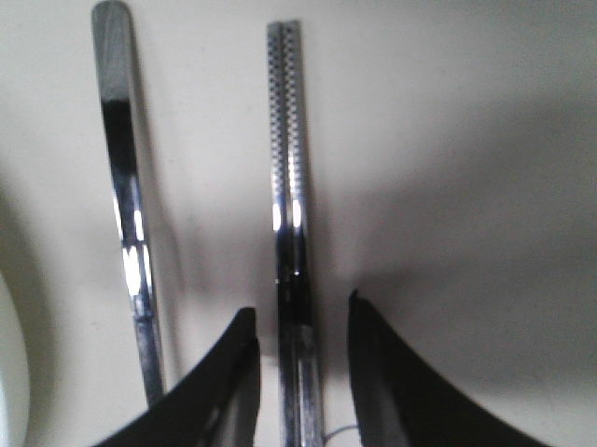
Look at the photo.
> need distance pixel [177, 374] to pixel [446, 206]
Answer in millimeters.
91 mm
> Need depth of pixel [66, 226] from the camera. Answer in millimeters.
131 mm
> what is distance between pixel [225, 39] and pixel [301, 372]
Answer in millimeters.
91 mm
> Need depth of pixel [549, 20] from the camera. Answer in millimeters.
99 mm
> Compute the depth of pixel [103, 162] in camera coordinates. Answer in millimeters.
124 mm
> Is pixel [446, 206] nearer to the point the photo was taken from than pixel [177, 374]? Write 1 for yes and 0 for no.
1
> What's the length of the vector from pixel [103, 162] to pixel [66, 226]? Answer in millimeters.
23 mm
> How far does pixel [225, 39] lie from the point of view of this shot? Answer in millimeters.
111 mm
